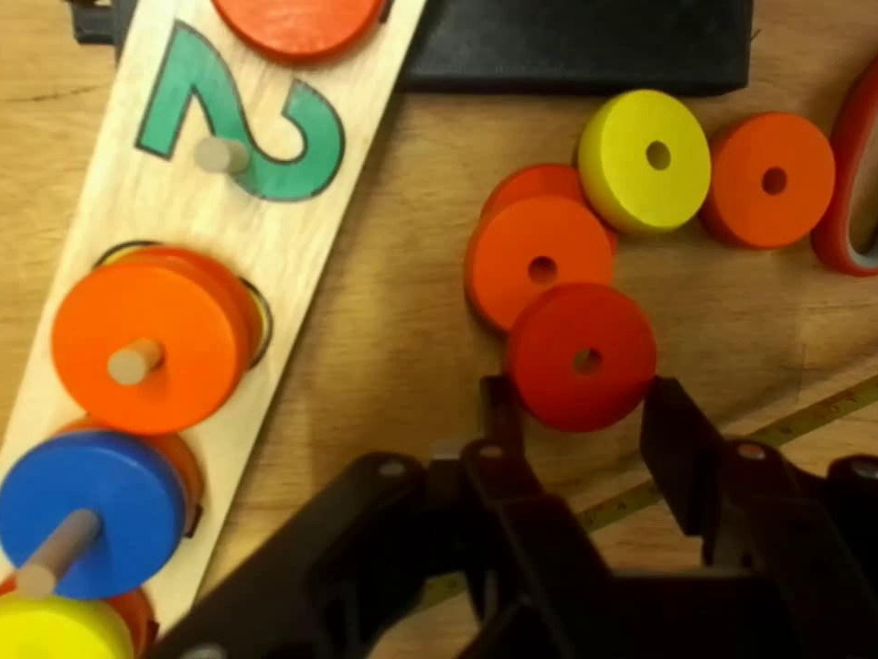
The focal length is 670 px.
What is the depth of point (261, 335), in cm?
15.4
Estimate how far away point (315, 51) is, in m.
0.135
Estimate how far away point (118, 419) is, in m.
0.136
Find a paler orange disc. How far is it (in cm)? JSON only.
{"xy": [528, 237], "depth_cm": 16.3}
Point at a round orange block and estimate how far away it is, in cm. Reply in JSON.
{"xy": [577, 334], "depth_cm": 15.8}
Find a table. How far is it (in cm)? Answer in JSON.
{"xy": [787, 315], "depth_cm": 19.8}
